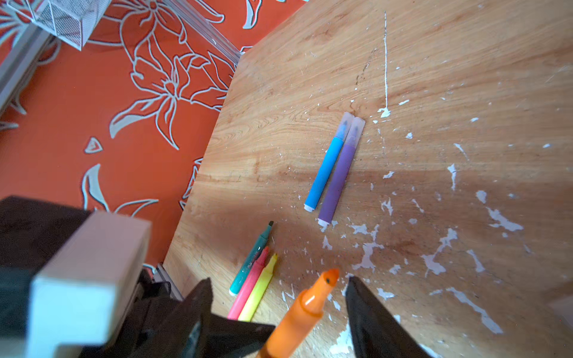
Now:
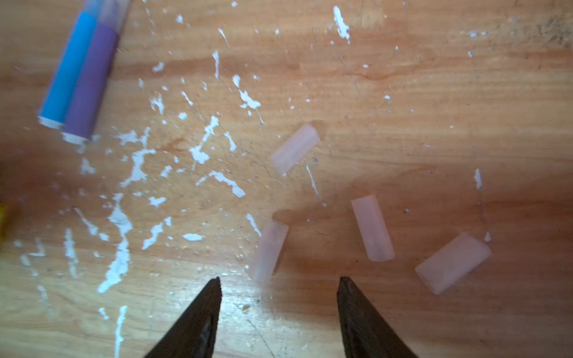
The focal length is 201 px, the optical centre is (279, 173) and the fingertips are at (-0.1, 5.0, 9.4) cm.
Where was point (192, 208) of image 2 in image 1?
[424, 317]
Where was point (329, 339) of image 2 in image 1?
out of view
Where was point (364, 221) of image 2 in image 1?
out of view
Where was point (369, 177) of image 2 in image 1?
out of view
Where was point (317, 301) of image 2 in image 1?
out of view
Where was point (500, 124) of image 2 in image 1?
out of view
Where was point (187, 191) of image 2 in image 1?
[418, 297]
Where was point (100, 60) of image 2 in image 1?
[344, 169]
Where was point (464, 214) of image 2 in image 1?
out of view
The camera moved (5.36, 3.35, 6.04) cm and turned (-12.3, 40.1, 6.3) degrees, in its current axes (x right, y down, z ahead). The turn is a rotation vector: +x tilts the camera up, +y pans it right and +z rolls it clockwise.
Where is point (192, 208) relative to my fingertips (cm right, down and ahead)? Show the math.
Match in image 1: (424, 317)
Lens distortion: small
Corrected for the turn = (424, 317) rotated by (12.3, -40.1, -6.3) degrees = (267, 234)
Disparity in x = 267 − 192 = 75 px
Pixels from centre = 267 − 279 = -12 px
Depth = (focal length × move right − pixels from centre × move ahead) ÷ disparity = (201 × 5.36 − (-12) × 6.04) ÷ 75 = (1077.36 − (-72.48)) ÷ 75 = 1149.84 ÷ 75 = 15.3 cm
Right of the camera ≈ -6.7 cm
Down from the camera ≈ 2.5 cm
Offset = (right, down, depth) − fingertips = (-6.7, 2.5, 15.3) − (-0.1, 5.0, 9.4) = (-6.6, -2.5, 5.9) cm
Would closing now pinch that exact spot? no
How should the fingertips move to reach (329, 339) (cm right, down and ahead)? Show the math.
Match in image 1: out of view, so can't triangulate
Depth by eye ≈ 12.6 cm
Right of the camera ≈ 3.1 cm
Down from the camera ≈ 9.8 cm
Offset = (right, down, depth) − fingertips = (3.1, 9.8, 12.6) − (-0.1, 5.0, 9.4) = (3.2, 4.8, 3.2) cm
Would closing now pinch that exact spot? no
